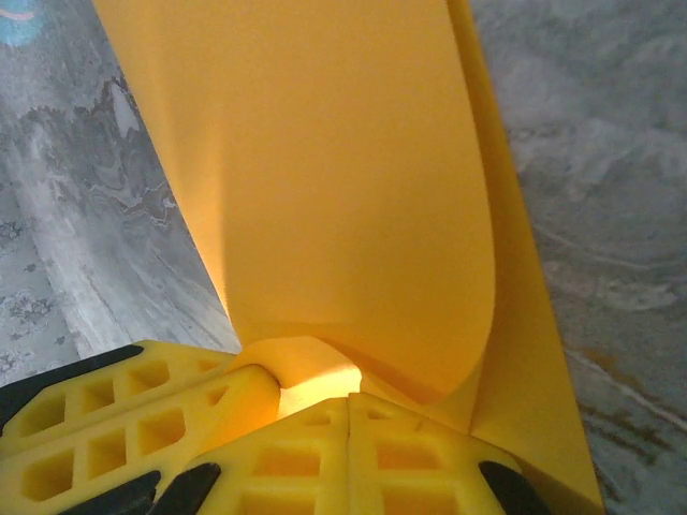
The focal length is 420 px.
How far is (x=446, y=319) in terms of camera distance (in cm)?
6.5

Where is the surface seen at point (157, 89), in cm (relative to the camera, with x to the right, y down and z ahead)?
(-4.9, -4.4, 10.9)

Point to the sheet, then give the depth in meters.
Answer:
(344, 161), 0.069 meters

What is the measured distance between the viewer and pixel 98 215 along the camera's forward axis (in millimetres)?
223

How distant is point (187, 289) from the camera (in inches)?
6.11

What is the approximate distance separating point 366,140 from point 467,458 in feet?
0.168

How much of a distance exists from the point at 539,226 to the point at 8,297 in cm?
72.3

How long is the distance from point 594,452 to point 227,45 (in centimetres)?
9.1

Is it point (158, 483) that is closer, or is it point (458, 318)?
point (458, 318)

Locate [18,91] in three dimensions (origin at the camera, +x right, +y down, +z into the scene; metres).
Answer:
(-0.218, -0.111, 0.278)

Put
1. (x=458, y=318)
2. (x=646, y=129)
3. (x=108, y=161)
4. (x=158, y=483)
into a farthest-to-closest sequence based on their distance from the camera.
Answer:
(x=108, y=161), (x=158, y=483), (x=458, y=318), (x=646, y=129)

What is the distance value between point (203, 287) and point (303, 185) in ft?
0.254

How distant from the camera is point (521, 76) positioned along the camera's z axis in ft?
0.153

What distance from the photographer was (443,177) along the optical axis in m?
0.057

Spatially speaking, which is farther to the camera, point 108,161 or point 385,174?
point 108,161

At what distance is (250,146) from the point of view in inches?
3.42

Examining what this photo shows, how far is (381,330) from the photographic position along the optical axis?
0.252 feet

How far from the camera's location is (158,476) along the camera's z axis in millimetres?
85
